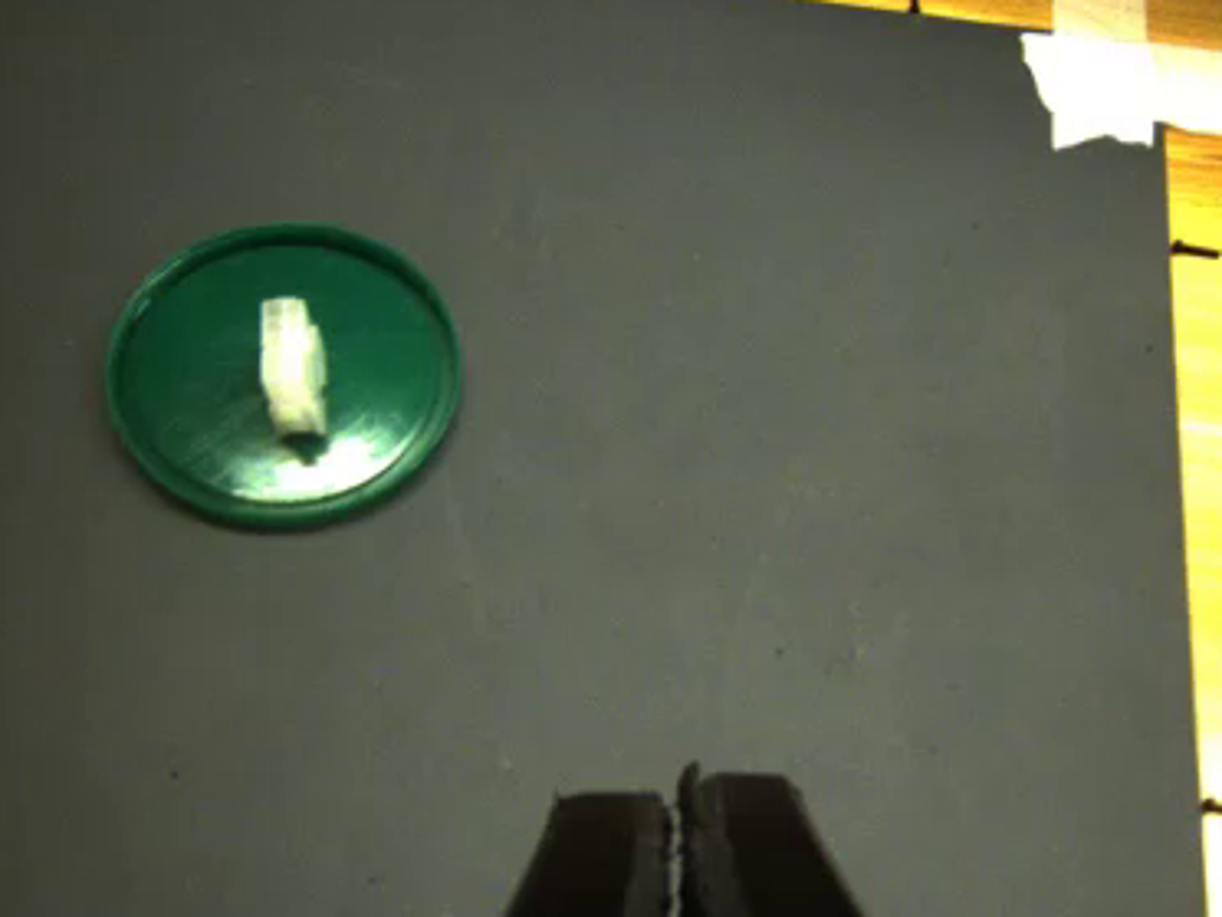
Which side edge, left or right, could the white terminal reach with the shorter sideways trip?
Left.
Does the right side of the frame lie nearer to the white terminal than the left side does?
No.
